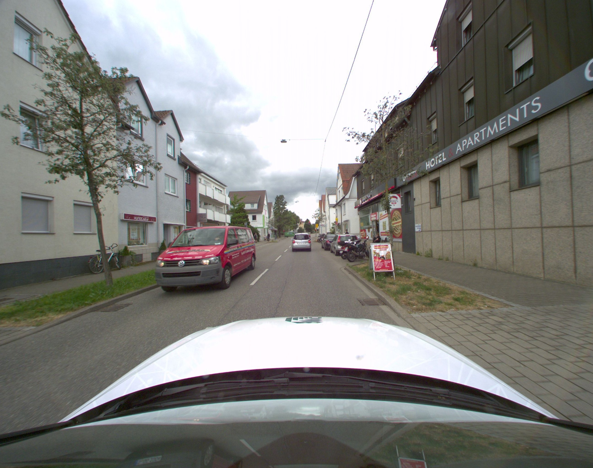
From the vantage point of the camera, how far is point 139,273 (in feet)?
30.8

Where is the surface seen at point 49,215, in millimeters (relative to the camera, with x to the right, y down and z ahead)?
(-9395, -641, 8314)

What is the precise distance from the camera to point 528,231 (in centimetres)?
622

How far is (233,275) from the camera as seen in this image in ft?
23.2

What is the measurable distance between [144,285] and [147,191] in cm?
926

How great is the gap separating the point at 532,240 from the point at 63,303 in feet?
40.1

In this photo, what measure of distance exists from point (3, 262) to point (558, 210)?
51.3 feet

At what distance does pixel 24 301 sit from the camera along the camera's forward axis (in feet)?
17.9

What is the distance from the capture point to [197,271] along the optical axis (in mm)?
6368

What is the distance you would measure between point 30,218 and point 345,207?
1192 inches

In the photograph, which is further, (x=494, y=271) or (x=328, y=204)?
(x=328, y=204)

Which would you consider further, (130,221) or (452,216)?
(130,221)

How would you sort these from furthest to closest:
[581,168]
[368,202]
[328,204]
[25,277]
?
[328,204]
[368,202]
[25,277]
[581,168]

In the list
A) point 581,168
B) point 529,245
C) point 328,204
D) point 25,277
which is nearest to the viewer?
point 581,168

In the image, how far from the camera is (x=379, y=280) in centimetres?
655

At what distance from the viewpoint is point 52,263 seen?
323 inches

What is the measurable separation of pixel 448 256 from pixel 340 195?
27.6 metres

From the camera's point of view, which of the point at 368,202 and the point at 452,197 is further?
the point at 368,202

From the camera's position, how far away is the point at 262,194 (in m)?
56.3

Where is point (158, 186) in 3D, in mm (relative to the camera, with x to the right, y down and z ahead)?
(-9556, -3073, 14916)

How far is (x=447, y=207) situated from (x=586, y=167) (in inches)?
186

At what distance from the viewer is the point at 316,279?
7.37 m

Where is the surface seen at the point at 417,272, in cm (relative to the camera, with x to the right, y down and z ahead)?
(401, 135, 764)
